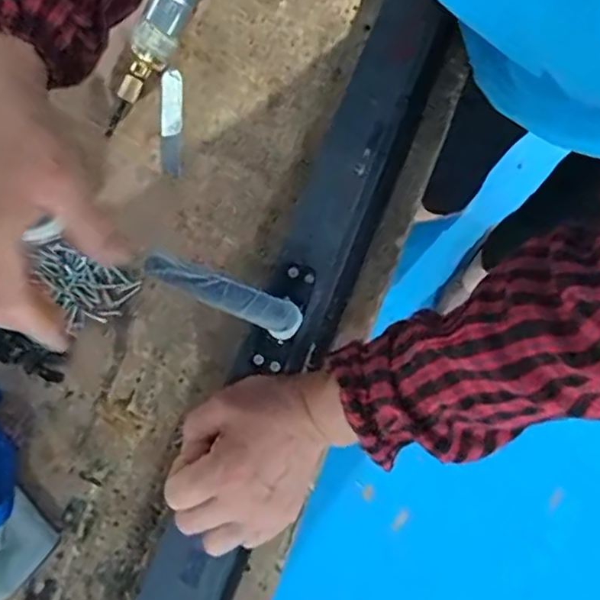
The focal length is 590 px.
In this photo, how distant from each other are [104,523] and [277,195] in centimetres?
32.0

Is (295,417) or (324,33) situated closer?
(295,417)

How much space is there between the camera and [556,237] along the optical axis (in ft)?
1.007

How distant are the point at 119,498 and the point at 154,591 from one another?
0.093 meters

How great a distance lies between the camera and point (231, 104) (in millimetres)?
540

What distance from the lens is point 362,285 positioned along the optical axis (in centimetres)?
52.7

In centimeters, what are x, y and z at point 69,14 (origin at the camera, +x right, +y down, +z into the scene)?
(-13.2, -16.4, 31.2)

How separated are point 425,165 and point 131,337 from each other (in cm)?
30.9

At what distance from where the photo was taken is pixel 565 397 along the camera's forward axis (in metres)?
0.306

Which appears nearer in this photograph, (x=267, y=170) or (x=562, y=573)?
(x=267, y=170)

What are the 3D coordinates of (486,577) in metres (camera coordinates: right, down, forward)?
(0.452, 0.666, 1.564)

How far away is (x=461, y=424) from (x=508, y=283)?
3.70 inches

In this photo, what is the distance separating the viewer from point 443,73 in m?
0.529

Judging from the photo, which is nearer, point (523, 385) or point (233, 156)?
point (523, 385)

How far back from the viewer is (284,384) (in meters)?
0.434

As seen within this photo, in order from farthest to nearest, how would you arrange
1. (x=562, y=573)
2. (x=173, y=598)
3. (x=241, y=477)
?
1. (x=562, y=573)
2. (x=173, y=598)
3. (x=241, y=477)

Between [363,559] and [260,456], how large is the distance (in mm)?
1320

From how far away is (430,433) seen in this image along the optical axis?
363 mm

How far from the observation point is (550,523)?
157.6 centimetres

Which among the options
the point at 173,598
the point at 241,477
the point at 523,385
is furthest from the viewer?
the point at 173,598

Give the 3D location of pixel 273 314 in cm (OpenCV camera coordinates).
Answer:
(-1.9, 0.8, 40.8)

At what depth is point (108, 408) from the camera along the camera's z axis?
524mm

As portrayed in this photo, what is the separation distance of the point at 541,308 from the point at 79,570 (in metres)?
0.436
